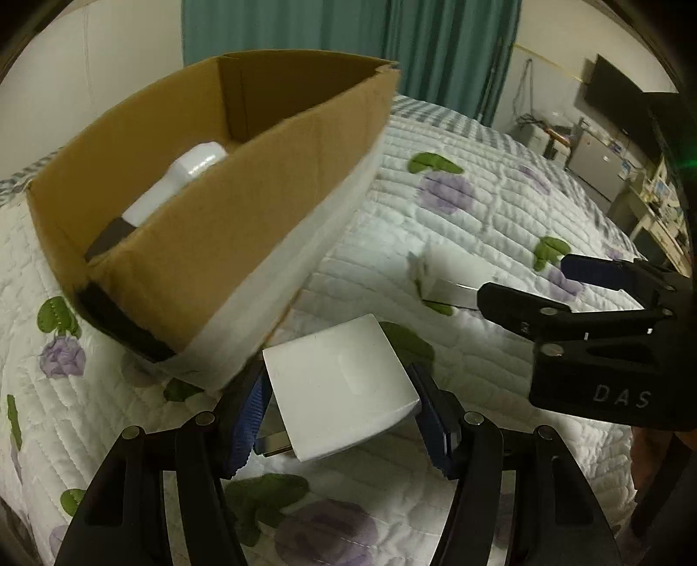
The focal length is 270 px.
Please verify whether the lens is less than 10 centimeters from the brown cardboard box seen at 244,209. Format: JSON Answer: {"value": true}
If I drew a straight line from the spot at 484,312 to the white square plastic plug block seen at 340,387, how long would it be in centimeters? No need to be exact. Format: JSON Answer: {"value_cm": 8}
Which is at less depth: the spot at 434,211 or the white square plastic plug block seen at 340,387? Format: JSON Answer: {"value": "white square plastic plug block seen at 340,387"}
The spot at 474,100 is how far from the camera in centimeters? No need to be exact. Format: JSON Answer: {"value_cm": 135}
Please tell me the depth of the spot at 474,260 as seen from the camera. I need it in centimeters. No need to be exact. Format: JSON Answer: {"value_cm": 17}
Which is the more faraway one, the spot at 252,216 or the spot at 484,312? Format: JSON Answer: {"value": "spot at 484,312"}
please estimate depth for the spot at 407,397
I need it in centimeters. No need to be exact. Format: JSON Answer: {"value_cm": 9}
